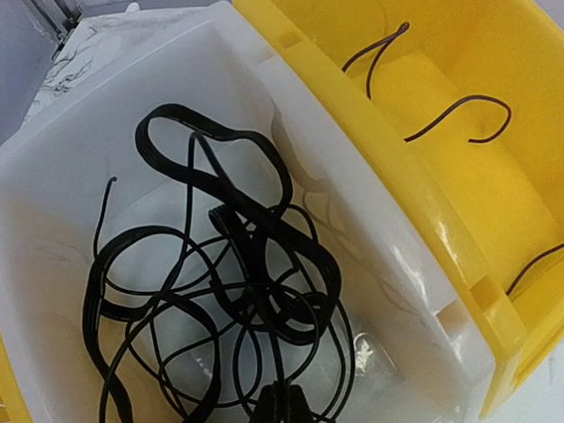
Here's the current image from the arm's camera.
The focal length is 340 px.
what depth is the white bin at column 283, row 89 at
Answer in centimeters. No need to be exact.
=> It's 9 centimeters away.
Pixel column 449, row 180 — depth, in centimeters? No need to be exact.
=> 16 centimeters or so.
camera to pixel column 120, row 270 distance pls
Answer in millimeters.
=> 154 millimeters, roughly.
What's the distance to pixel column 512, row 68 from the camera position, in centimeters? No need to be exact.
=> The camera is 13 centimeters from pixel column 512, row 68.
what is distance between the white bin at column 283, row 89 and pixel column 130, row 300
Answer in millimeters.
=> About 123 millimeters.
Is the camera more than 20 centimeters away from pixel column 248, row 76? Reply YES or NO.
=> NO
